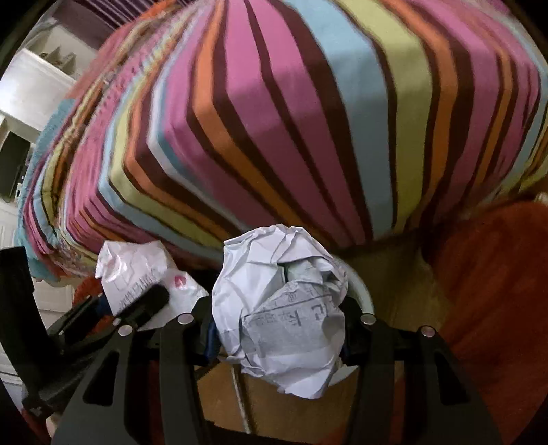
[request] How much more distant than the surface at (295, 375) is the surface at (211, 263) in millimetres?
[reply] approx. 285mm
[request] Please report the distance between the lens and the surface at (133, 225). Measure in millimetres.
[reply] approx. 208mm
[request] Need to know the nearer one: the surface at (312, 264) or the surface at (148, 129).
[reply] the surface at (312, 264)
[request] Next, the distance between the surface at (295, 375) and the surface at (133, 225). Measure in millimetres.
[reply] approx. 235mm
